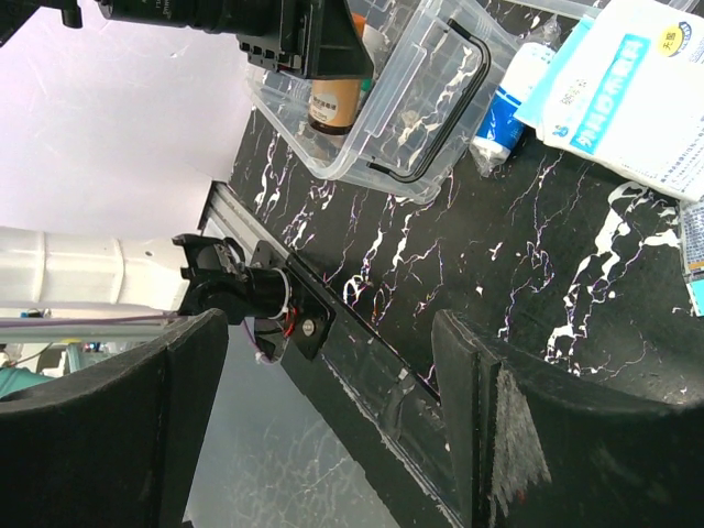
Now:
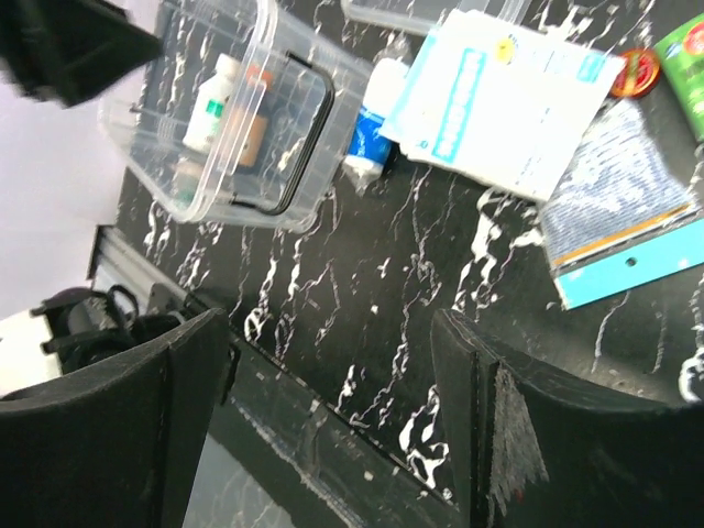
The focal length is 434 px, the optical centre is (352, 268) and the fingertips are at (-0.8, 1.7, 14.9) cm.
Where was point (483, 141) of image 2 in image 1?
[631, 133]
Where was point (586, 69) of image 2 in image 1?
out of view
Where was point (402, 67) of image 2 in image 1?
[549, 52]
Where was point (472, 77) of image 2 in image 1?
[628, 66]
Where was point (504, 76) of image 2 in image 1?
[665, 68]
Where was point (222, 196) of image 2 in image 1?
[363, 158]
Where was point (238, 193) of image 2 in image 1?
[376, 156]
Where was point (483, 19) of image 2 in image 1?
[651, 4]
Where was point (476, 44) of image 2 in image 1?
[639, 30]
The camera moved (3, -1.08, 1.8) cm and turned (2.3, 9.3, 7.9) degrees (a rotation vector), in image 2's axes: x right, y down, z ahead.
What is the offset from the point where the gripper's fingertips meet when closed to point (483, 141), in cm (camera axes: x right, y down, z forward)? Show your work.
Match in image 1: (631, 133)
Lens distortion: small, but the parallax is too slight for a reliable depth
Depth ~ 25.7 cm
Right of the camera = (x - centre x) * depth / focal length = (483 - 352) * 25.7 / 434 = 7.8 cm
Down from the camera = (y - centre y) * depth / focal length = (141 - 268) * 25.7 / 434 = -7.5 cm
Offset = (right, down, depth) - fingertips = (7.8, -7.5, 25.7) - (-0.8, 1.7, 14.9) = (8.6, -9.2, 10.8) cm
Would closing now pinch that exact spot? no
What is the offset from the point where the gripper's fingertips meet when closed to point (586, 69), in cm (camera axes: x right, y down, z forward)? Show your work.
Match in image 1: out of view, so can't triangulate
Depth ~ 22.9 cm
Right of the camera ~ 12.5 cm
Down from the camera ~ -10.6 cm
Offset = (right, down, depth) - fingertips = (12.5, -10.6, 22.9) - (-0.8, 1.7, 14.9) = (13.3, -12.3, 8.0) cm
Would closing now pinch that exact spot? no
